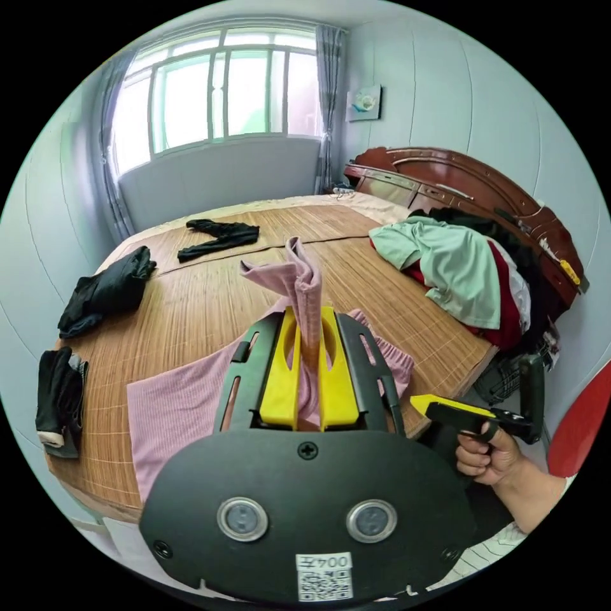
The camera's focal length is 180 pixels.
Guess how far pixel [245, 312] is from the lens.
Around 513 mm.
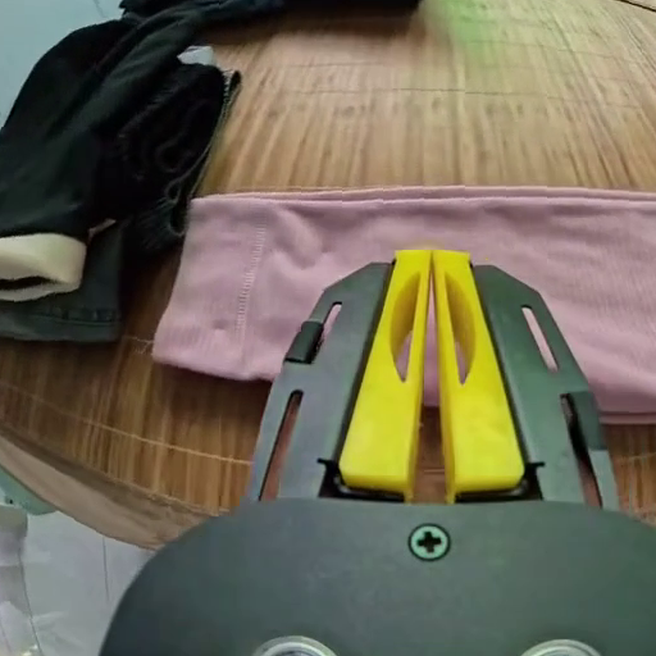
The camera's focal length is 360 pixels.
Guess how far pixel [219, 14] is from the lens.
Around 440 mm.
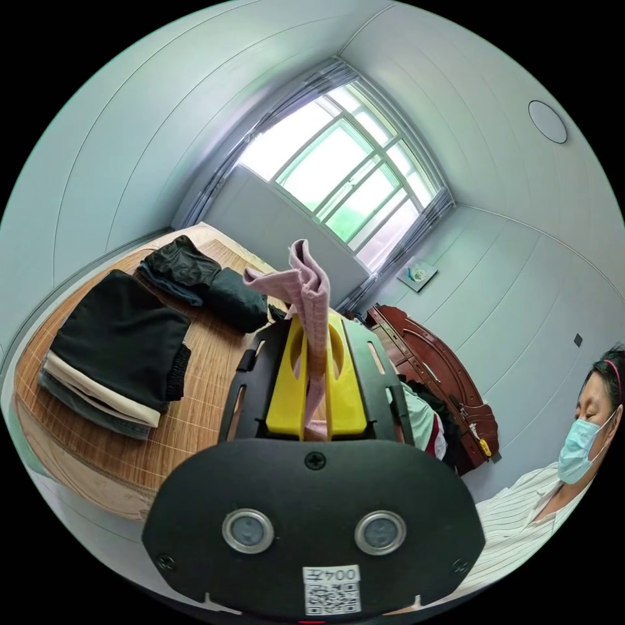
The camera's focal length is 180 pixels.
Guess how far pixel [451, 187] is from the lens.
Around 2237 mm.
